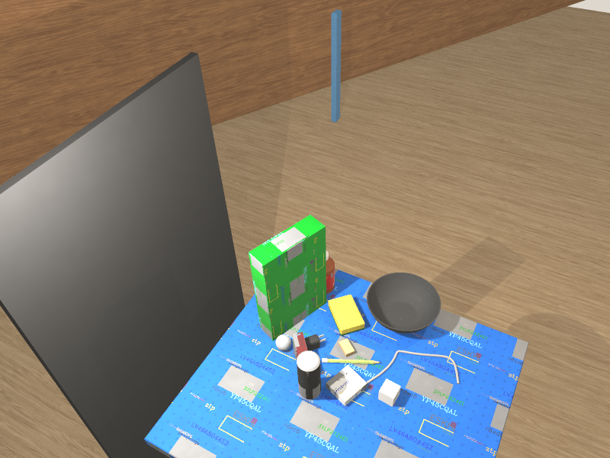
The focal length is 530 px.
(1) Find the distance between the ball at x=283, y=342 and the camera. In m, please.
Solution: 1.33 m
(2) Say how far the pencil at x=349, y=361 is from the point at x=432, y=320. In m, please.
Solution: 0.24 m
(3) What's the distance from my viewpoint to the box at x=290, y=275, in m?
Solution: 1.27 m
